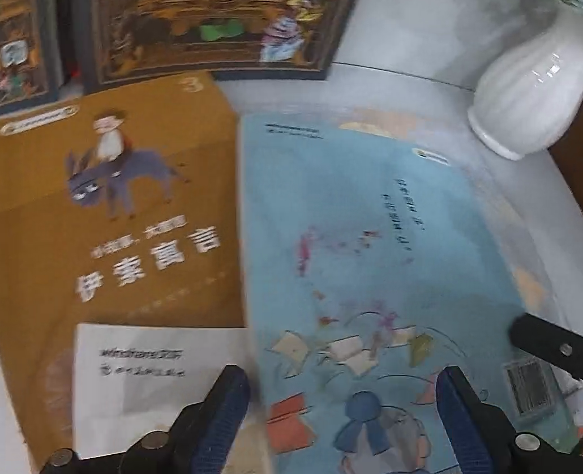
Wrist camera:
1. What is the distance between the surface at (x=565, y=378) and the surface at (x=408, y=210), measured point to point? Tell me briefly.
152 mm
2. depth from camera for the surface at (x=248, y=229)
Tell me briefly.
Approximately 147 mm.
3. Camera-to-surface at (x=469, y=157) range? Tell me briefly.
About 262 mm.
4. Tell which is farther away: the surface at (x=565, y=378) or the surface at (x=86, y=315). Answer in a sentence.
The surface at (x=565, y=378) is deeper.
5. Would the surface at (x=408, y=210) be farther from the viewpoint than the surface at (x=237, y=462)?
Yes
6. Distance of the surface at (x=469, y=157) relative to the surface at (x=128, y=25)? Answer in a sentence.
I get 278 mm.
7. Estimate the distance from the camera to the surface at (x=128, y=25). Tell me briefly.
Somewhere near 179 mm.
